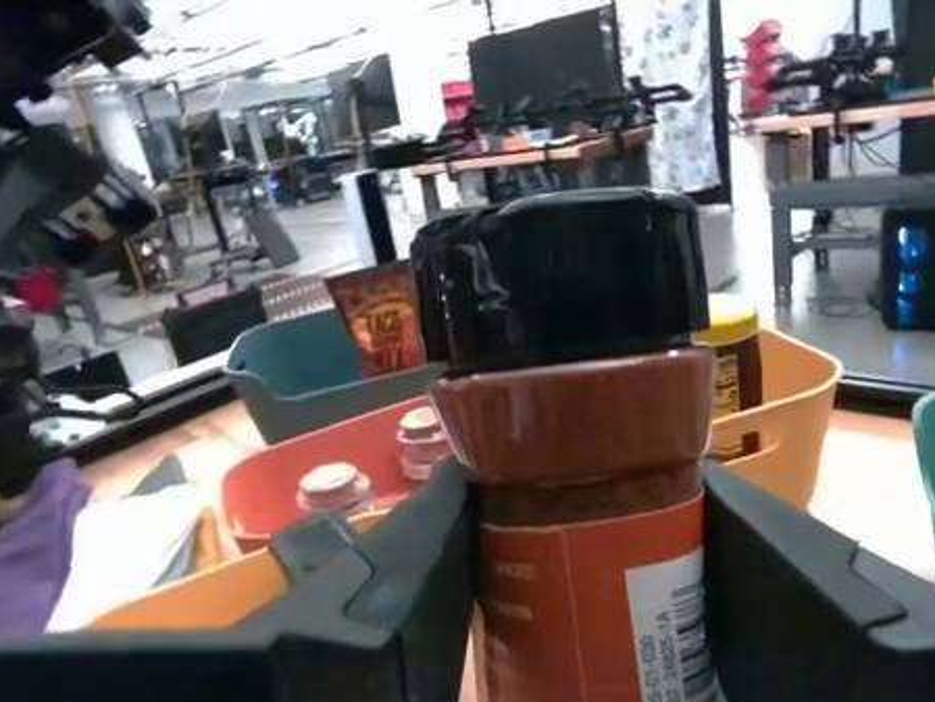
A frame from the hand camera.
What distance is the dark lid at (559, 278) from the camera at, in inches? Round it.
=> It's about 3 in away.
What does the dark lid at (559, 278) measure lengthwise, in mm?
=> I'd put the dark lid at (559, 278) at 38 mm.
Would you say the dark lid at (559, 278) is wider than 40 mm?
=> Nope
